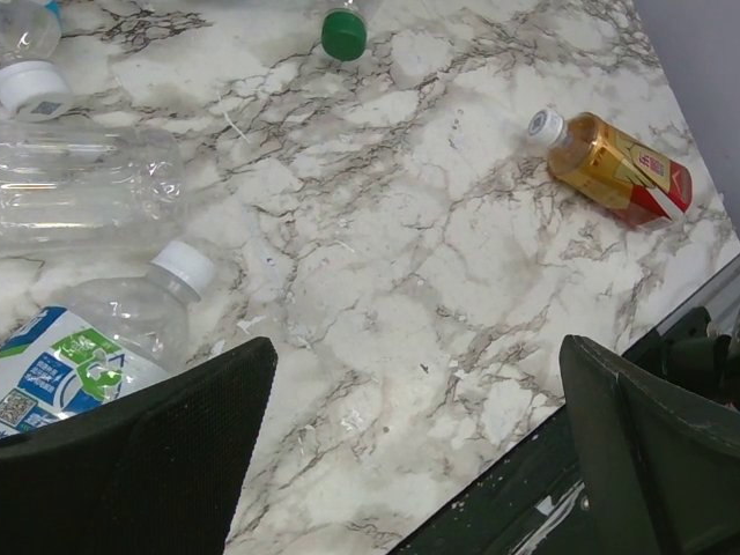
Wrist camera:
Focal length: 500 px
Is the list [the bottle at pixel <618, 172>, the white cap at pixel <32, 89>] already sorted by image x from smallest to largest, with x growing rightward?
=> no
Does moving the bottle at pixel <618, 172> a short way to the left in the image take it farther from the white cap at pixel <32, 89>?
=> no
